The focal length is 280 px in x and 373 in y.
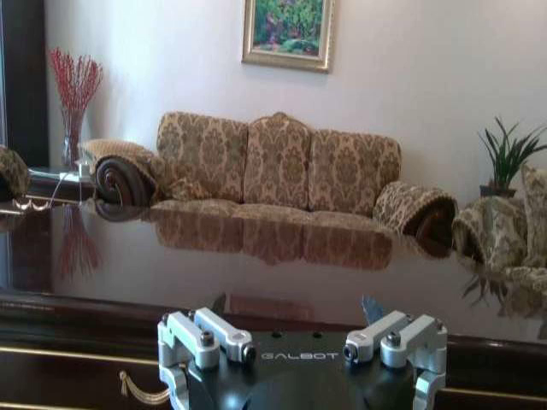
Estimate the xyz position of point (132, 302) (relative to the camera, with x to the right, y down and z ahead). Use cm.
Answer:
(-28.4, 13.7, 54.6)

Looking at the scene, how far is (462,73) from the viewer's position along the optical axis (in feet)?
8.37

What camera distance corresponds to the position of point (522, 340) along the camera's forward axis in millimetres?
572

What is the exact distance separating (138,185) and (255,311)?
1484 mm

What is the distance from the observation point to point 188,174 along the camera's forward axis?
82.53 inches

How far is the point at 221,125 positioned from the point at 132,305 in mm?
1920

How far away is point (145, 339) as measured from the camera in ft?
1.88

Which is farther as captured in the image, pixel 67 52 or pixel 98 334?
pixel 67 52

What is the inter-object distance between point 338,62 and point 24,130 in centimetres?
279.8

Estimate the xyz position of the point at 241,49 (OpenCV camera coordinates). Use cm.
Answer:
(-32.4, -110.0, 254.6)

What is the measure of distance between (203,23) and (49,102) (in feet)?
5.15

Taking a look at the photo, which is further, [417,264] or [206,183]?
[206,183]

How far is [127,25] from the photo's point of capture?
2.55 meters

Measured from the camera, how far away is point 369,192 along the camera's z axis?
7.509ft

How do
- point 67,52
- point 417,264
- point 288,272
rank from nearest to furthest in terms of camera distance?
point 288,272, point 417,264, point 67,52

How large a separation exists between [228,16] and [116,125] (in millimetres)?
1304

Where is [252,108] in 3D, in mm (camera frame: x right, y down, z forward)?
(-226, -715, 2604)

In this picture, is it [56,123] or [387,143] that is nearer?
[387,143]

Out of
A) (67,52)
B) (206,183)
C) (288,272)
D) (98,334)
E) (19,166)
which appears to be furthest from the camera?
(67,52)

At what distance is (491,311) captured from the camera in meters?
0.68

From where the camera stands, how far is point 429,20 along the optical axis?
2.51 m

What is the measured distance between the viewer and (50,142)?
2.65 m

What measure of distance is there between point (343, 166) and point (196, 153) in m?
1.22
